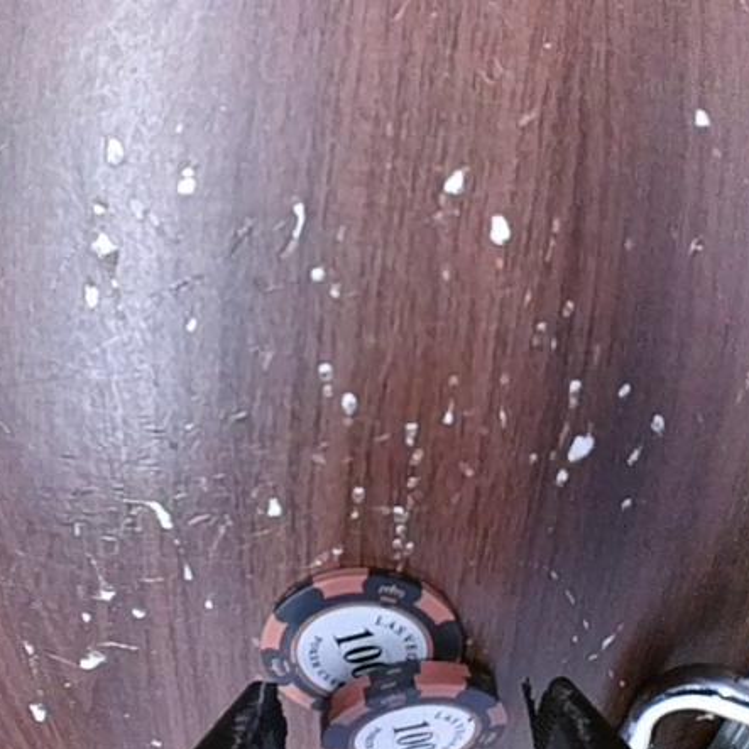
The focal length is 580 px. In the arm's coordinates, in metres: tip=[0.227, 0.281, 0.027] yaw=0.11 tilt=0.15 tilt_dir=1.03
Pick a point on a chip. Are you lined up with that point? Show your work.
Chip: at (344, 624)
Where the gripper would land: (408, 683)
Error right in the picture: about -0.011 m
Error up in the picture: about 0.009 m
Picture right, in the arm's axes = (cos(yaw), sin(yaw)) = (cos(0.11), sin(0.11)) = (0.994, 0.110)
Picture up, in the arm's axes = (-sin(yaw), cos(yaw)) = (-0.110, 0.994)
Move = error right * picture right + error up * picture up = -0.011 * (0.994, 0.110) + 0.009 * (-0.110, 0.994) = (-0.012, 0.008) m
New position = tip + move = (0.227, 0.281) + (-0.012, 0.008) = (0.215, 0.289) m
Distance to move = sqrt((-0.012)^2 + 0.008^2) = 0.014 m
Lined up (within 0.02 m)? 0.014 < 0.02, so yes
